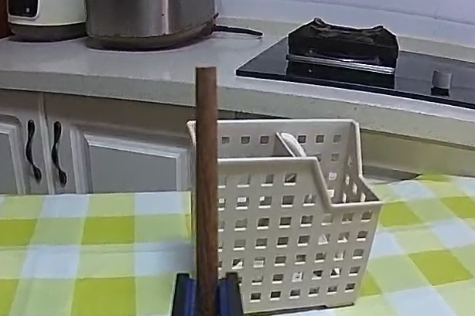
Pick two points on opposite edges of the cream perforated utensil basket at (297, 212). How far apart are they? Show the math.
Actual size ≈ 16.2 cm
Edges: (298, 120), (300, 308)
Apparent size = sqrt((300 - 298)^2 + (308 - 120)^2) = 188 px
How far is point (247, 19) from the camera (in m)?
1.26
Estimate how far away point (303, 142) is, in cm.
41.3
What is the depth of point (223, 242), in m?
0.35
